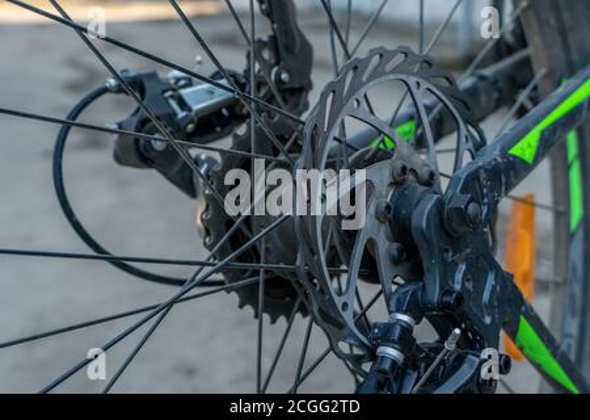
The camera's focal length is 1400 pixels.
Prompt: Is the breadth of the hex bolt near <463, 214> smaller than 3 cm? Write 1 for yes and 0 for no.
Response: 1

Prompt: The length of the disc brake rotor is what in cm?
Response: about 14.0 cm

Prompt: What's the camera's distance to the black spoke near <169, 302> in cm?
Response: about 64.8 cm

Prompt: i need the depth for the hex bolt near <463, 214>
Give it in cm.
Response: about 63.7 cm

